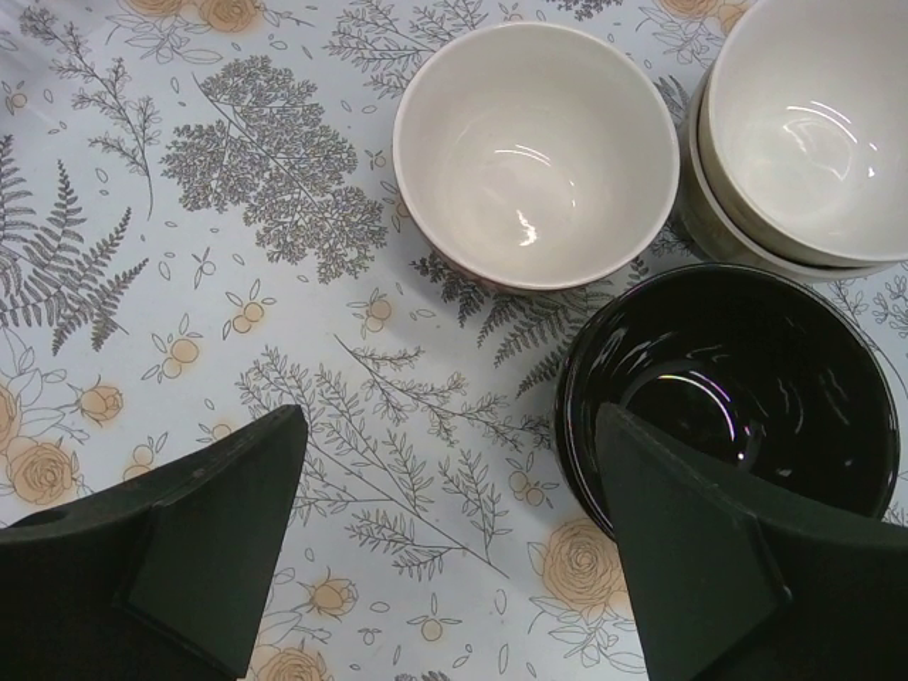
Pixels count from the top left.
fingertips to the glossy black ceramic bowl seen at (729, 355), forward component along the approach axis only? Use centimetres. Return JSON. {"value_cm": 6.3}
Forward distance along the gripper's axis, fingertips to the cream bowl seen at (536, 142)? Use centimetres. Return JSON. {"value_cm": 18.1}
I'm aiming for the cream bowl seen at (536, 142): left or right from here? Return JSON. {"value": "right"}
